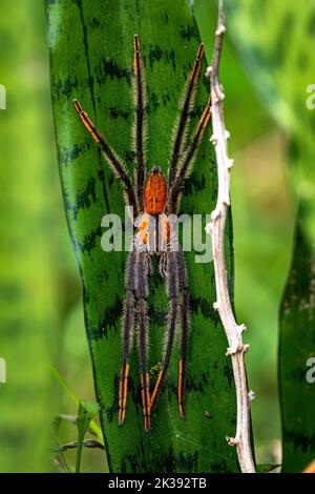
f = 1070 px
Query: the depth at the spider at pixel <155, 205>?
Result: 0.303 metres
Query: Estimate the physical length of the spider at pixel <155, 205> from the picture.
Result: 0.110 metres
